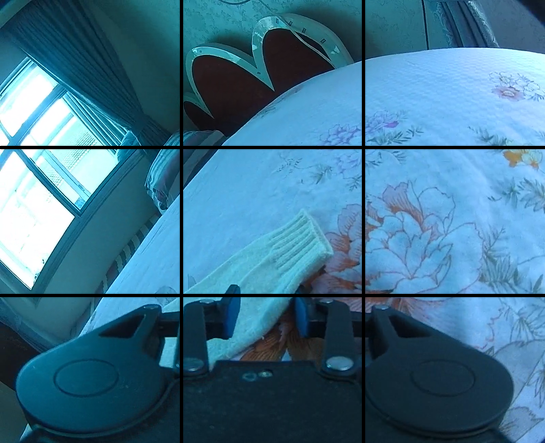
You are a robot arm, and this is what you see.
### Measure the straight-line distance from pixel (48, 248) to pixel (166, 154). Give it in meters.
1.36 m

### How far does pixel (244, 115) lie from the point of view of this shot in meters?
1.28 m

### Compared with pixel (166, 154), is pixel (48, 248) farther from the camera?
Yep

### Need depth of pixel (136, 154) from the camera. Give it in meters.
1.70 m

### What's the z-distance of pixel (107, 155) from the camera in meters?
1.71 m

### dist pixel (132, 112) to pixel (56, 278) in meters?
1.41 m

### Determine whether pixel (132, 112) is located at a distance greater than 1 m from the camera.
Yep

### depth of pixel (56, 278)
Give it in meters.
1.48 m

